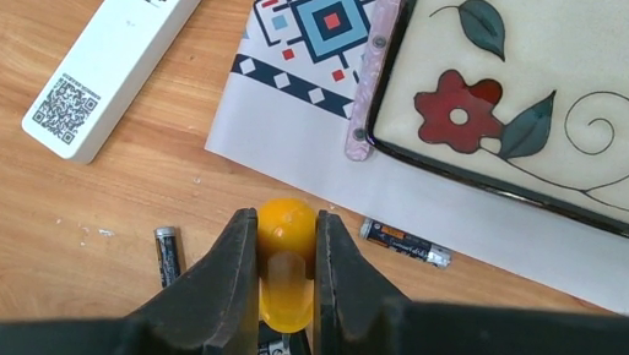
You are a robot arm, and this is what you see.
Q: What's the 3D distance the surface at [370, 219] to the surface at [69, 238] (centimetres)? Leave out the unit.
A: 15.3
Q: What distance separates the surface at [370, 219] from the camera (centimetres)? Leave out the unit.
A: 24.8
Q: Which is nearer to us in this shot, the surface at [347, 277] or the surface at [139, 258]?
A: surface at [347, 277]
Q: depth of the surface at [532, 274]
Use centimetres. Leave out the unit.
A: 23.9
